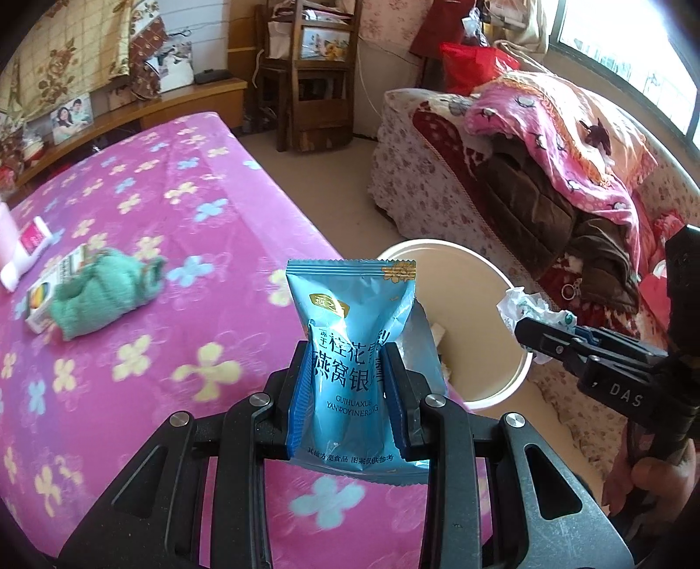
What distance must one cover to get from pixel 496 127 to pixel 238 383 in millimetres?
617

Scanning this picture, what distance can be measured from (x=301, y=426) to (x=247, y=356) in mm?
110

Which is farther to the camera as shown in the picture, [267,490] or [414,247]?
[414,247]

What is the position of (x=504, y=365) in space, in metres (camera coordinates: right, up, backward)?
(0.243, -0.122, -0.352)

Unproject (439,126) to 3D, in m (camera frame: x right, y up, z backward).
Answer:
(0.234, 0.404, -0.569)

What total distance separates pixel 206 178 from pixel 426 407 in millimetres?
366

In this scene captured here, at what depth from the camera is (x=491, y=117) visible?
423 mm

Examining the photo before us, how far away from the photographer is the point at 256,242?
0.804 ft

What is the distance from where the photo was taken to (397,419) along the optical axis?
0.258 feet

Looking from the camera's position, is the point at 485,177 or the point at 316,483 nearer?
the point at 316,483

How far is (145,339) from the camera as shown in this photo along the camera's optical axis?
0.17 m

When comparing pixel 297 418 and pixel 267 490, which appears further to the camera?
pixel 267 490

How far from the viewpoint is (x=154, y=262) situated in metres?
0.17

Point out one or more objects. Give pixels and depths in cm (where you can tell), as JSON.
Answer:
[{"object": "blue snack packet", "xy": [357, 333], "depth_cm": 13.1}, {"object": "wooden chair", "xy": [315, 75], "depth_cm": 103.3}, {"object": "green cloth", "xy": [99, 296]}, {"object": "bin", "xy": [477, 272], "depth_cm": 41.3}, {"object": "small box", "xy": [42, 302]}, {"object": "purple flowered cloth", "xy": [145, 228], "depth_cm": 23.8}]

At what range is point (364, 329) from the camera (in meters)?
0.13

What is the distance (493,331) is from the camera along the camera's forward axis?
16.26 inches

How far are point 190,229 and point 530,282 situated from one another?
658mm

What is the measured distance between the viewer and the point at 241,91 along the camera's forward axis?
3.255 ft
